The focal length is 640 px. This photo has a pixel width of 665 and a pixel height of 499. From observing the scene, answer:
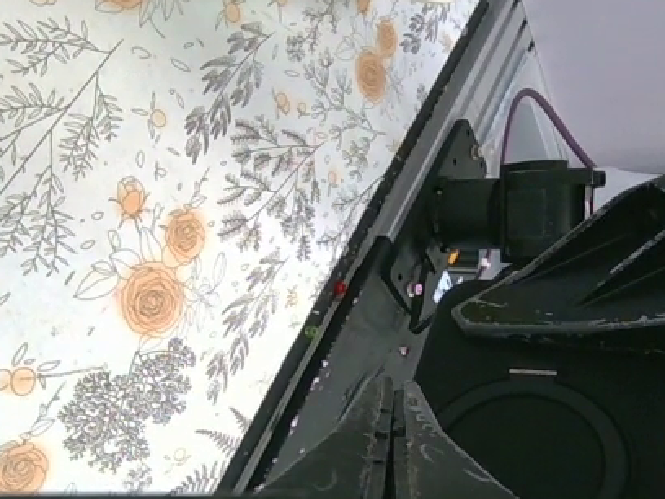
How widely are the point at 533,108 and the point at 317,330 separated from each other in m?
0.463

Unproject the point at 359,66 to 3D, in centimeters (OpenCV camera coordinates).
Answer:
(2.2, -14.0, 50.2)

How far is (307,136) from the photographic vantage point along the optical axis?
1.491 feet

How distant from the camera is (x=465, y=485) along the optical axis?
0.264ft

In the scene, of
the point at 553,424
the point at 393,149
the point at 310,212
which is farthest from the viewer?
the point at 393,149

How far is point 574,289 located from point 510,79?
575 millimetres

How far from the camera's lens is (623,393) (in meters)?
0.167

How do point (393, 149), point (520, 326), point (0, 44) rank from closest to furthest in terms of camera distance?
point (520, 326) → point (0, 44) → point (393, 149)

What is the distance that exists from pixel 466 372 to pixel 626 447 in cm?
5.2

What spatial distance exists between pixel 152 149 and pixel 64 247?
7.3cm

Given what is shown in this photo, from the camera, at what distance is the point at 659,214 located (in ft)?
0.644

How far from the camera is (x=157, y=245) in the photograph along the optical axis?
0.359 m

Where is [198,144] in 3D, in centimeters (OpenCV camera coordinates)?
(-7.6, -5.9, 38.1)

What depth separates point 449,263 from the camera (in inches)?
23.33

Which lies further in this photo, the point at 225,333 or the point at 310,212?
the point at 310,212

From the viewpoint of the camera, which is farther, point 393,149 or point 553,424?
point 393,149

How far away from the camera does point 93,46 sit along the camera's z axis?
333mm

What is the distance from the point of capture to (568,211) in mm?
474

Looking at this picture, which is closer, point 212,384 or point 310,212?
point 212,384

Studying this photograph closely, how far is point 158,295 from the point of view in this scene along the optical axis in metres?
0.359

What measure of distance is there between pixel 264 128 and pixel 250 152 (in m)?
0.022

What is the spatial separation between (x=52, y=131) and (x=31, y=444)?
0.147 metres

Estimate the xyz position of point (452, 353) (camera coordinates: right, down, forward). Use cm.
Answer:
(3.8, 3.3, 19.9)
